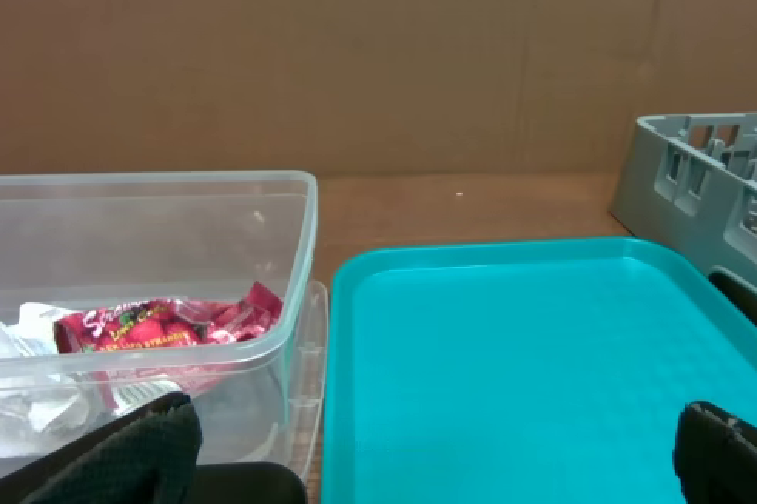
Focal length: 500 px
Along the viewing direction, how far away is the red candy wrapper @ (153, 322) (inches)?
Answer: Maybe 11.6 inches.
